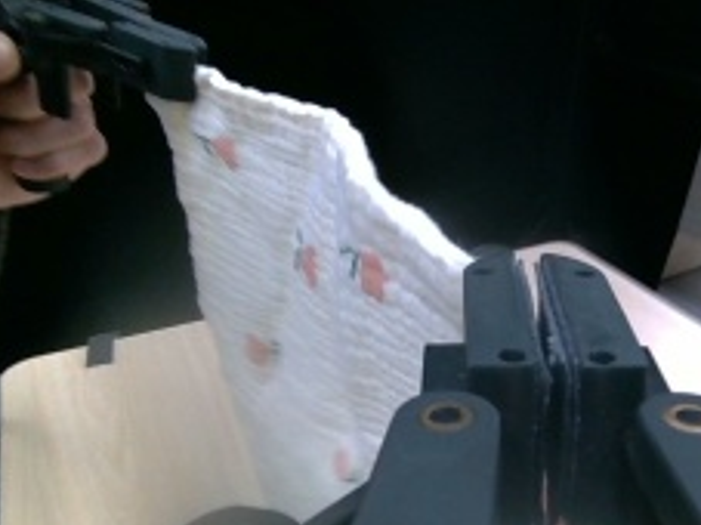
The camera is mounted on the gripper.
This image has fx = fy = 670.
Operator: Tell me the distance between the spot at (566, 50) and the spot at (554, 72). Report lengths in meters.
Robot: 0.04 m
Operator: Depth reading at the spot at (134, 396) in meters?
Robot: 0.57 m
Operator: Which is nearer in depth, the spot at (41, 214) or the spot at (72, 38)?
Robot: The spot at (72, 38)
